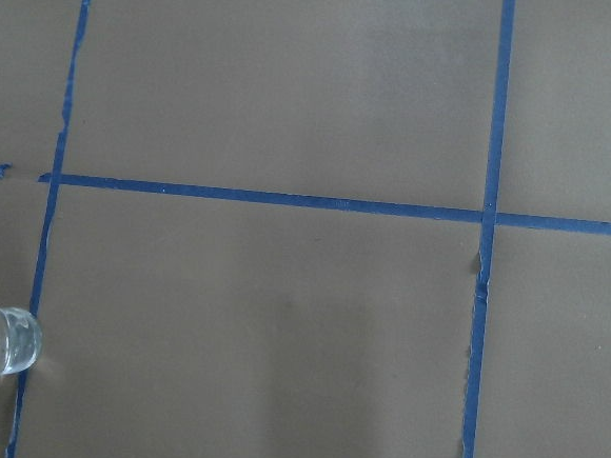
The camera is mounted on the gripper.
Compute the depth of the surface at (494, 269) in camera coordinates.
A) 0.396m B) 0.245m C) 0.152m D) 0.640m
A) 0.396m
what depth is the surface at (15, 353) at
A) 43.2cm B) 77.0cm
A) 43.2cm
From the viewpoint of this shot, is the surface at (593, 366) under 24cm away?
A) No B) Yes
A) No
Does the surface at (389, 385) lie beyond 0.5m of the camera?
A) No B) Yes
A) No
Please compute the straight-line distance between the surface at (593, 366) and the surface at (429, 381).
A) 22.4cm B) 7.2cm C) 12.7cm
C) 12.7cm
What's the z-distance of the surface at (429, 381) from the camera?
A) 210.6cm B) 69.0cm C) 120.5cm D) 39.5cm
D) 39.5cm
